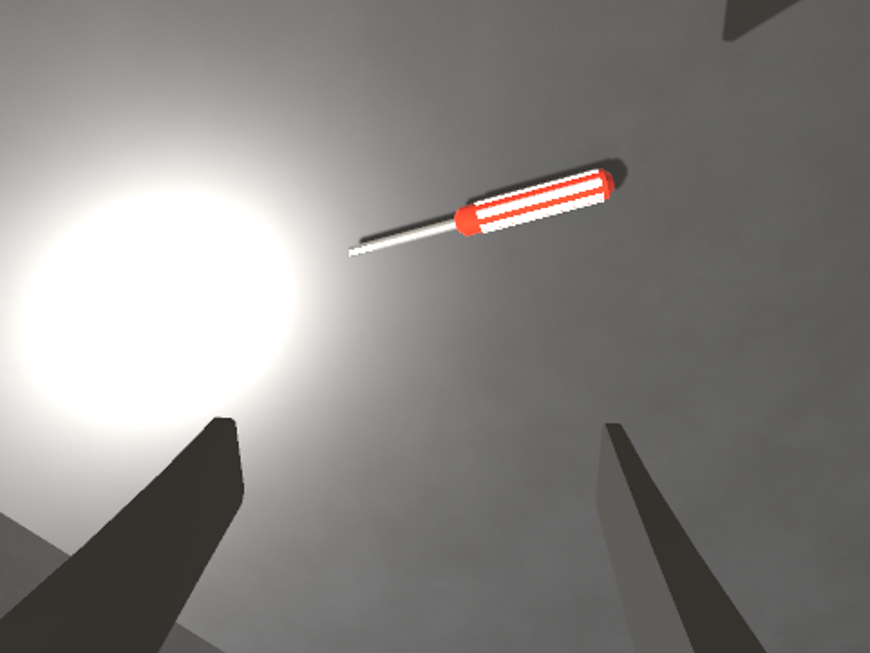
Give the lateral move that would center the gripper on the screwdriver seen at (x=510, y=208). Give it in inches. The left/right displacement of the screwdriver seen at (x=510, y=208) relative to the tool tip is 0.9in right.
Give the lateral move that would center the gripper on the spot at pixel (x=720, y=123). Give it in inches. The left/right displacement of the spot at pixel (x=720, y=123) relative to the tool tip is 4.2in right.
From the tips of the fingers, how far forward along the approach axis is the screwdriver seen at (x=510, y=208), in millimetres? The remaining forward travel before the fingers are even with the screwdriver seen at (x=510, y=208) is 164mm.
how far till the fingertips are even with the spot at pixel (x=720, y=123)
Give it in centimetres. Depth-wise, along the approach, the spot at pixel (x=720, y=123) lies in front of the fingers by 17.4cm.
